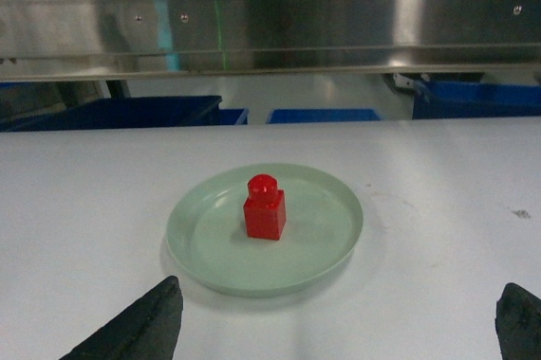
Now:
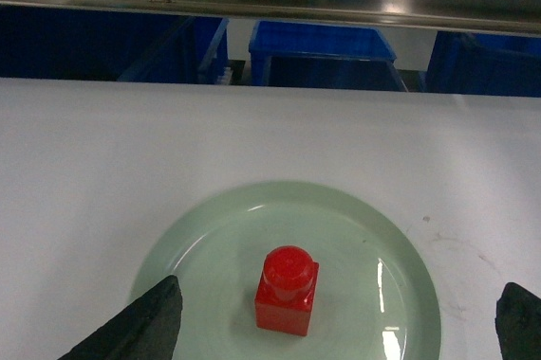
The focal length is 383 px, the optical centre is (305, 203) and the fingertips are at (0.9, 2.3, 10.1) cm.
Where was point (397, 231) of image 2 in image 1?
[342, 185]
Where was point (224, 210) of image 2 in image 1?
[230, 182]
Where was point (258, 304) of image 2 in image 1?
[245, 210]
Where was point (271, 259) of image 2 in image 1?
[252, 182]
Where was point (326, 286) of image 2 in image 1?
[295, 217]
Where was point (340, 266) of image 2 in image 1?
[304, 208]
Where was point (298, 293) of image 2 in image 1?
[269, 199]
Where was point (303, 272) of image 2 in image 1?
[270, 185]
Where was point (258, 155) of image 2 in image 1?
[257, 158]
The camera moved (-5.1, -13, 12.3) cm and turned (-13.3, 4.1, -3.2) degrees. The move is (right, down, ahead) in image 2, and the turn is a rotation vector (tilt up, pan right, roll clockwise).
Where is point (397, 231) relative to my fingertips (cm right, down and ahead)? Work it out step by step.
Match in image 1: (342, 185)
Lens distortion: small
With the camera's turn undone = (342, 185) rotated by (13.3, -4.1, 3.2) degrees = (319, 95)
Shift in y = 95 - 231 = -136 px
Pixels from centre = 95 - 203 = -108 px
Depth = (focal length · move down - pixels from centre · move ahead) / shift = (383 · (-13) - (-108) · 12.3) / (-136) = (-4979 - (-1328.4)) / (-136) = -3650.6 / (-136) = 26.8 cm
Right of the camera = (x - centre x) · depth / focal length = (397 - 305) · 26.8 / 383 = 6.4 cm
Down from the camera = (y - centre y) · depth / focal length = (231 - 203) · 26.8 / 383 = 2.0 cm
From the fingertips = (right, down, depth) - fingertips = (6.4, 2.0, 26.8) - (0.9, 2.3, 10.1) = (5.5, -0.3, 16.7) cm
Between the fingers? no
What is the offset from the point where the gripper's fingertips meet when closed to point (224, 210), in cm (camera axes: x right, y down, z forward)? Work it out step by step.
Match in image 1: (230, 182)
Lens distortion: small
With the camera's turn undone = (230, 182) rotated by (13.3, -4.1, 3.2) degrees = (201, 84)
Shift in y = 84 - 210 = -126 px
Pixels from centre = 84 - 203 = -119 px
Depth = (focal length · move down - pixels from centre · move ahead) / shift = (383 · (-13) - (-119) · 12.3) / (-126) = (-4979 - (-1463.7)) / (-126) = -3515.3 / (-126) = 27.9 cm
Right of the camera = (x - centre x) · depth / focal length = (224 - 305) · 27.9 / 383 = -5.9 cm
Down from the camera = (y - centre y) · depth / focal length = (210 - 203) · 27.9 / 383 = 0.5 cm
From the fingertips = (right, down, depth) - fingertips = (-5.9, 0.5, 27.9) - (0.9, 2.3, 10.1) = (-6.8, -1.8, 17.8) cm
Between the fingers? no
